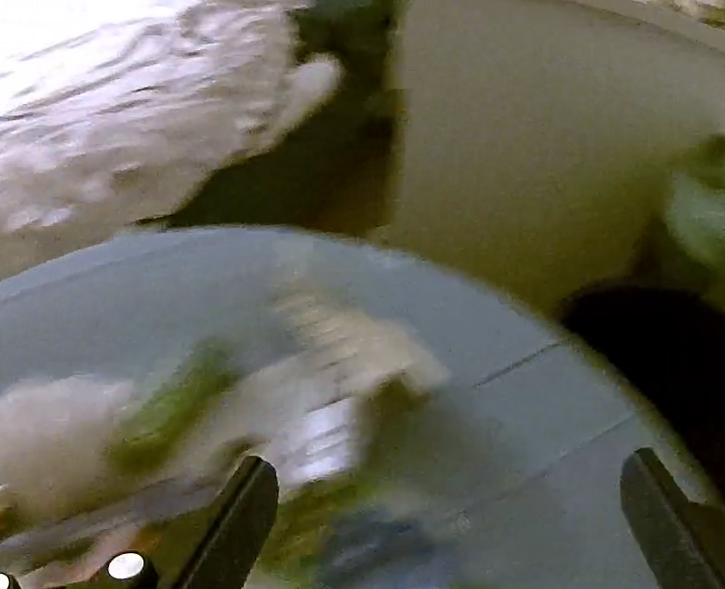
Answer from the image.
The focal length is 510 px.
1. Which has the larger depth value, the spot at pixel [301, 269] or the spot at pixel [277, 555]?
spot at pixel [301, 269]
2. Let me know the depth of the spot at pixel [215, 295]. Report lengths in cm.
33.2
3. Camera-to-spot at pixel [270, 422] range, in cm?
26.3
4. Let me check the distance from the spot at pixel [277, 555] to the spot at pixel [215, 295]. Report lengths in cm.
18.1
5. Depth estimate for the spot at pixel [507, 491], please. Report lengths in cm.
23.3
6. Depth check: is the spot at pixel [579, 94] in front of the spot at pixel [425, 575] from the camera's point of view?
no
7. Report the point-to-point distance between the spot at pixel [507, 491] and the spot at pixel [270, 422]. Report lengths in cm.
12.7
